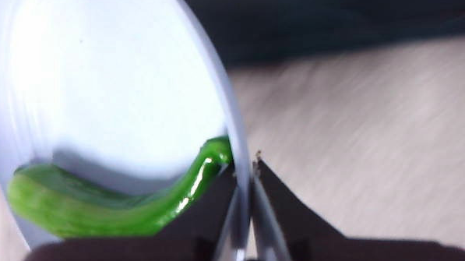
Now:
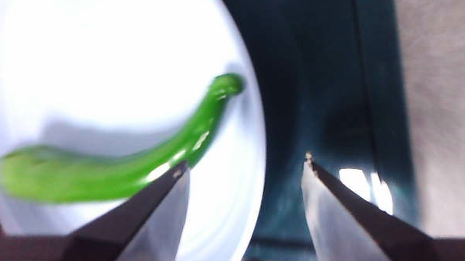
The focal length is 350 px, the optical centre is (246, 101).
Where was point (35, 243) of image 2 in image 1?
on the gripper
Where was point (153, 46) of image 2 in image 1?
out of view
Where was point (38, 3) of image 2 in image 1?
out of view
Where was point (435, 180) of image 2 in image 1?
out of view
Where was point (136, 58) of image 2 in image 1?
out of view
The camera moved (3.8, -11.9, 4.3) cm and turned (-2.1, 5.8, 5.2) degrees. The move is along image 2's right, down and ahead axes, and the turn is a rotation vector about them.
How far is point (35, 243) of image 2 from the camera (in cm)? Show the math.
Match in image 1: it moves with the camera, so can't triangulate
Estimated depth ≈ 5.7 cm
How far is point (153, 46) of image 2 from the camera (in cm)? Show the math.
Match in image 1: out of view, so can't triangulate
Estimated depth ≈ 17.5 cm
